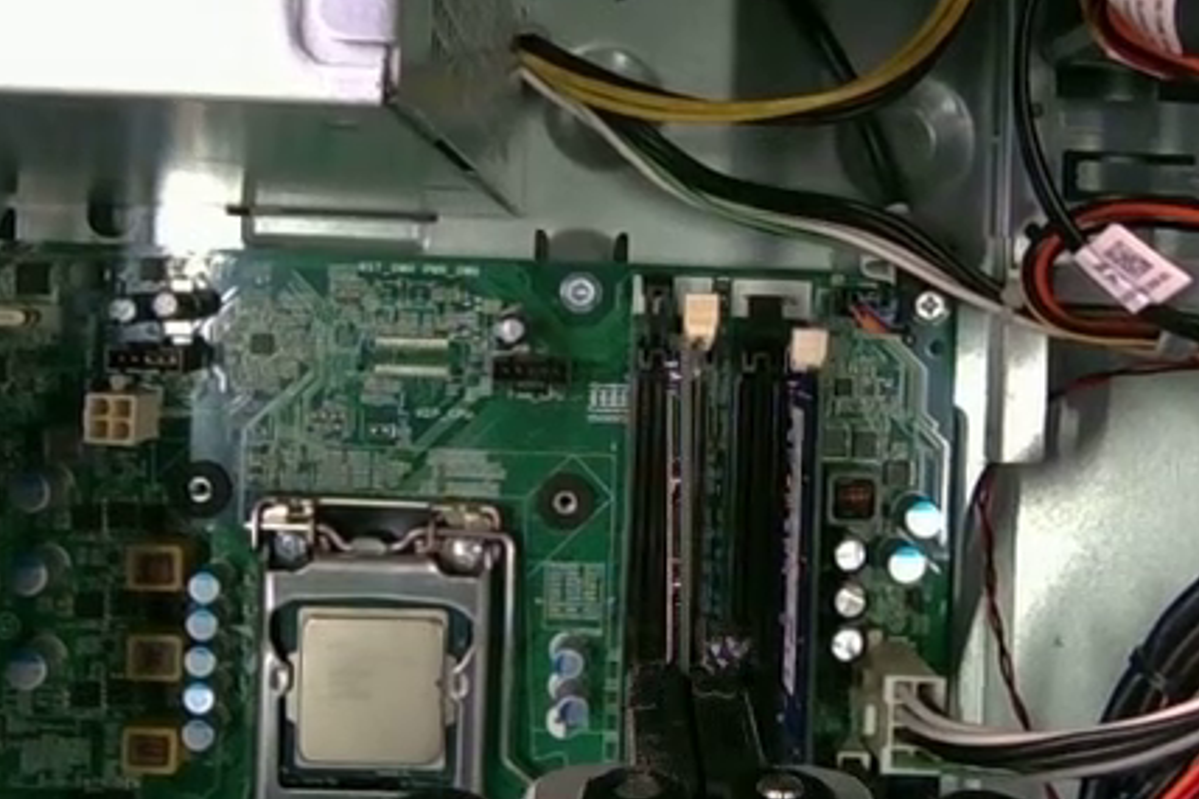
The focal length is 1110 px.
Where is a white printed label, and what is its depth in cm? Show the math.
Location: (1135, 276)
Edges: (1091, 242), (1167, 299)
Span in the image = √((1167 - 1091)² + (299 - 242)²) = 95 px
Real span ≈ 1.3 cm
Distance from the camera = focal length · real span / span in the image = 1110 · 1.3 / 95 = 15.2 cm
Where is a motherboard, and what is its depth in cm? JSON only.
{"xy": [169, 562], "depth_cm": 22.2}
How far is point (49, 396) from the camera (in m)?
0.228
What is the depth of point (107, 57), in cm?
8.8
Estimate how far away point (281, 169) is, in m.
0.155
